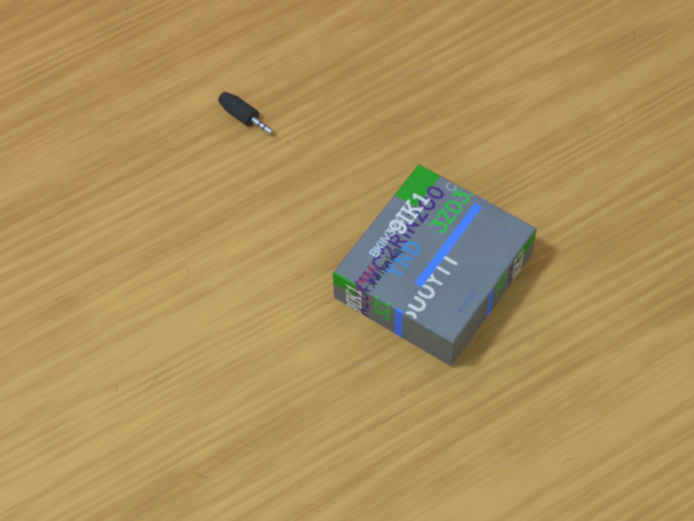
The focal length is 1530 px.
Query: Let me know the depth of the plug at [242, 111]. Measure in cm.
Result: Measured from the camera, the plug at [242, 111] is 82.8 centimetres away.
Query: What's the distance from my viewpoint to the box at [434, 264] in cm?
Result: The z-distance from the camera to the box at [434, 264] is 75.7 centimetres.
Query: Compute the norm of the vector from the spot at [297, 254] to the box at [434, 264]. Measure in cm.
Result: The estimated distance from the box at [434, 264] to the spot at [297, 254] is 7.7 centimetres.
